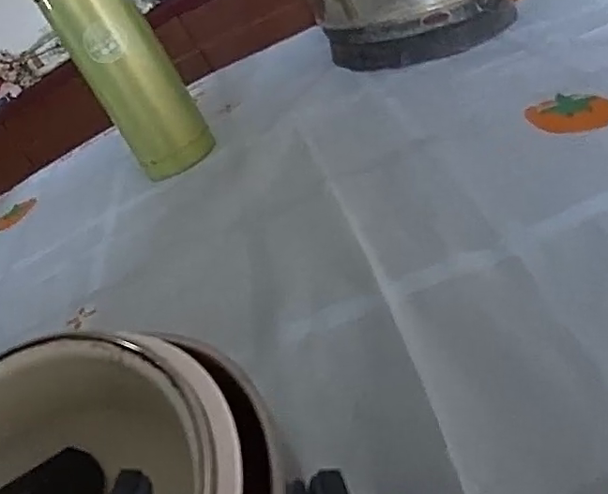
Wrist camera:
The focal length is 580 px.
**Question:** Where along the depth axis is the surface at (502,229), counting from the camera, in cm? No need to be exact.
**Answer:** 22

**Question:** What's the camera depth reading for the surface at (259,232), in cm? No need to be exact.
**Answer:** 29

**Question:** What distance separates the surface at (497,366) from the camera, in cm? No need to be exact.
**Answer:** 17

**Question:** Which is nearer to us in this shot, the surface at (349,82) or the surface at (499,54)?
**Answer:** surface at (499,54)

